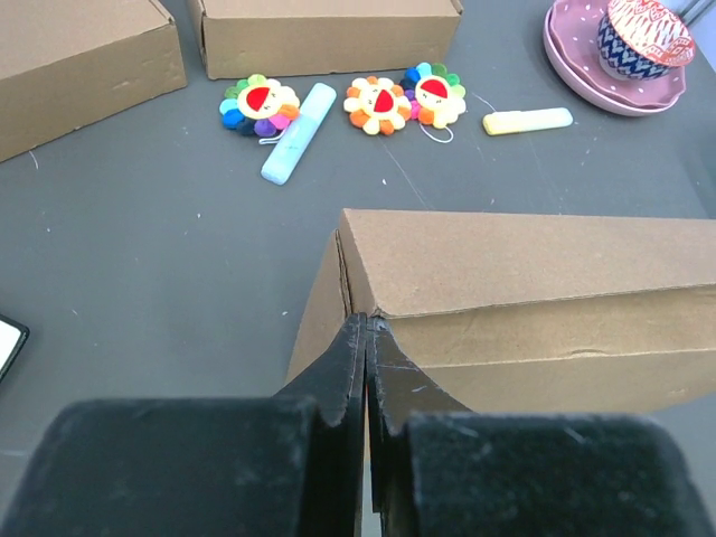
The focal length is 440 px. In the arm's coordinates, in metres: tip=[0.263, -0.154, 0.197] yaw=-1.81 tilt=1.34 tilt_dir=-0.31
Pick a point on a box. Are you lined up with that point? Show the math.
Box: pixel (81, 60)
Going straight down, the gripper lands at: (366, 325)
Offset right in the image ≈ -0.184 m
Offset up in the image ≈ 0.227 m
Image right, in the arm's axes = (cos(yaw), sin(yaw)) = (cos(-1.81), sin(-1.81)) = (-0.237, -0.972)
Image up, in the arm's axes = (-sin(yaw), cos(yaw)) = (0.972, -0.237)
Move = offset right * image right + offset up * image up = -0.184 * (-0.237, -0.972) + 0.227 * (0.972, -0.237) = (0.264, 0.125) m
Target = tip + move = (0.263, -0.154) + (0.264, 0.125) = (0.527, -0.029) m
Distance to move = sqrt(0.264^2 + 0.125^2) = 0.292 m
Lined up (within 0.02 m)? 0.292 >= 0.02, so no
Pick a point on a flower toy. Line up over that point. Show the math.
Flower toy: pixel (376, 103)
Going straight down, the gripper lands at: (366, 325)
Offset right in the image ≈ 0.051 m
Offset up in the image ≈ 0.284 m
Image right, in the arm's axes = (cos(yaw), sin(yaw)) = (cos(-1.81), sin(-1.81)) = (-0.237, -0.972)
Image up, in the arm's axes = (-sin(yaw), cos(yaw)) = (0.972, -0.237)
Move = offset right * image right + offset up * image up = 0.051 * (-0.237, -0.972) + 0.284 * (0.972, -0.237) = (0.264, -0.117) m
Target = tip + move = (0.263, -0.154) + (0.264, -0.117) = (0.527, -0.271) m
Distance to move = sqrt(0.264^2 + (-0.117)^2) = 0.289 m
Lined up already (within 0.02 m)? 0.289 >= 0.02, so no
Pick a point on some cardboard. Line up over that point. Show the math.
Cardboard: pixel (247, 38)
Going straight down, the gripper lands at: (366, 325)
Offset right in the image ≈ -0.074 m
Offset up in the image ≈ 0.303 m
Image right, in the arm's axes = (cos(yaw), sin(yaw)) = (cos(-1.81), sin(-1.81)) = (-0.237, -0.972)
Image up, in the arm's axes = (-sin(yaw), cos(yaw)) = (0.972, -0.237)
Move = offset right * image right + offset up * image up = -0.074 * (-0.237, -0.972) + 0.303 * (0.972, -0.237) = (0.312, 0.000) m
Target = tip + move = (0.263, -0.154) + (0.312, 0.000) = (0.575, -0.154) m
Distance to move = sqrt(0.312^2 + 0.000^2) = 0.312 m
Lined up already (within 0.02 m)? 0.312 >= 0.02, so no
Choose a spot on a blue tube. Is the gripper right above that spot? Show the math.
Blue tube: pixel (284, 157)
Going straight down, the gripper lands at: (366, 325)
Offset right in the image ≈ -0.029 m
Offset up in the image ≈ 0.205 m
Image right, in the arm's axes = (cos(yaw), sin(yaw)) = (cos(-1.81), sin(-1.81)) = (-0.237, -0.972)
Image up, in the arm's axes = (-sin(yaw), cos(yaw)) = (0.972, -0.237)
Move = offset right * image right + offset up * image up = -0.029 * (-0.237, -0.972) + 0.205 * (0.972, -0.237) = (0.206, -0.020) m
Target = tip + move = (0.263, -0.154) + (0.206, -0.020) = (0.469, -0.174) m
Distance to move = sqrt(0.206^2 + (-0.020)^2) = 0.207 m
Lined up (within 0.02 m)? 0.207 >= 0.02, so no
